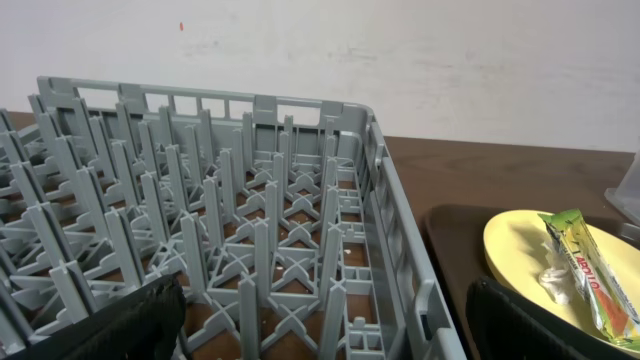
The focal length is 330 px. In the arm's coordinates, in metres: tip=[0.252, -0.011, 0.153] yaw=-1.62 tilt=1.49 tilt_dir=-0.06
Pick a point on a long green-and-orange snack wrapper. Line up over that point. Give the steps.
Long green-and-orange snack wrapper: pixel (616, 320)
Spot straight below the gripper: below the image
Offset right in the image ≈ 0.261 m
Offset up in the image ≈ 0.108 m
Image right, in the arm's axes = (cos(yaw), sin(yaw)) = (cos(-1.62), sin(-1.62)) = (-0.049, -0.999)
Image up, in the arm's axes = (-sin(yaw), cos(yaw)) = (0.999, -0.049)
Move = offset right × image right + offset up × image up = 0.261 × (-0.049, -0.999) + 0.108 × (0.999, -0.049) = (0.095, -0.266) m
Target = tip + move = (0.252, -0.011) + (0.095, -0.266) = (0.347, -0.277) m
Length of the move = √(0.095² + (-0.266)²) = 0.282 m
Lined up to begin with (within 0.02 m)? 0.282 ≥ 0.02, so no
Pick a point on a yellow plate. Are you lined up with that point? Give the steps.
Yellow plate: pixel (516, 235)
Spot straight below the gripper: below the image
Offset right in the image ≈ 0.241 m
Offset up in the image ≈ 0.227 m
Image right, in the arm's axes = (cos(yaw), sin(yaw)) = (cos(-1.62), sin(-1.62)) = (-0.049, -0.999)
Image up, in the arm's axes = (-sin(yaw), cos(yaw)) = (0.999, -0.049)
Move = offset right × image right + offset up × image up = 0.241 × (-0.049, -0.999) + 0.227 × (0.999, -0.049) = (0.215, -0.252) m
Target = tip + move = (0.252, -0.011) + (0.215, -0.252) = (0.467, -0.263) m
Length of the move = √(0.215² + (-0.252)²) = 0.331 m
Lined up (within 0.02 m)? 0.331 ≥ 0.02, so no
